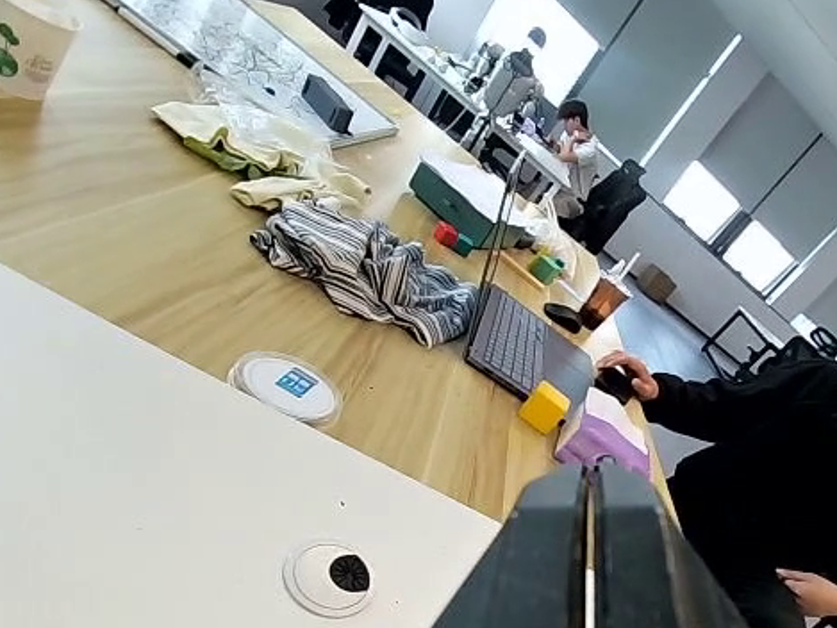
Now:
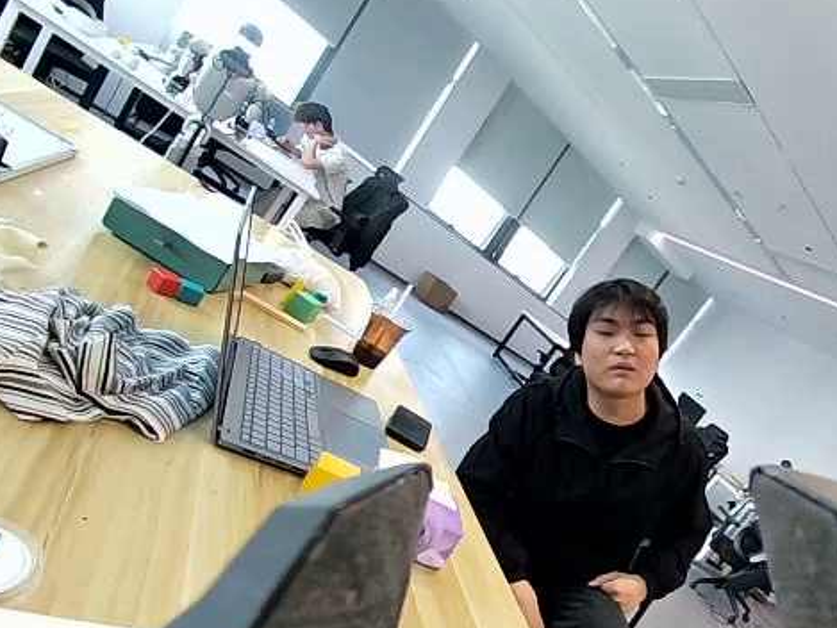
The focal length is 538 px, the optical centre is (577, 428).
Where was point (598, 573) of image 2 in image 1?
[791, 568]
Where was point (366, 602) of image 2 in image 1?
on the gripper
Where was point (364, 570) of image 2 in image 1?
on the gripper
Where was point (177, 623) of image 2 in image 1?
on the gripper
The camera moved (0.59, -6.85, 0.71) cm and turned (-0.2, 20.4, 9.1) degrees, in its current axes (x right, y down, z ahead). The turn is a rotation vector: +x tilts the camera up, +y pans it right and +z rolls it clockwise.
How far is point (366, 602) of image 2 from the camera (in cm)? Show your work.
Same point in image 1: it moves with the camera, so can't triangulate
Depth by eye ≈ 7.5 cm
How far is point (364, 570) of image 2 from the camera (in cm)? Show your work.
Same point in image 1: it moves with the camera, so can't triangulate
Depth by eye ≈ 7.4 cm
